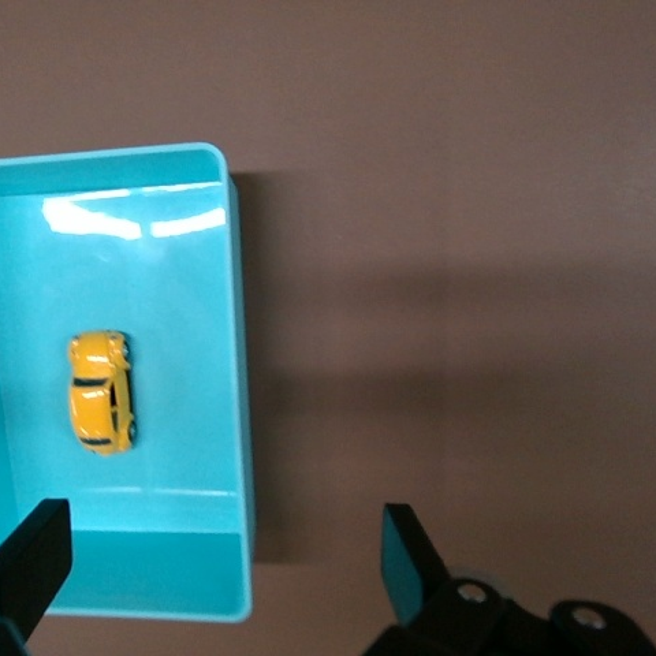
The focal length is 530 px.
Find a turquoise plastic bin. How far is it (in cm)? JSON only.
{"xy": [8, 256], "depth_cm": 44.4}
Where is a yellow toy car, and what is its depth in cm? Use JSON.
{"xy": [100, 410], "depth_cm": 41.2}
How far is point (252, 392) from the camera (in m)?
0.44
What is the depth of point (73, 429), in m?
0.46
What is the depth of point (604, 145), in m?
0.39
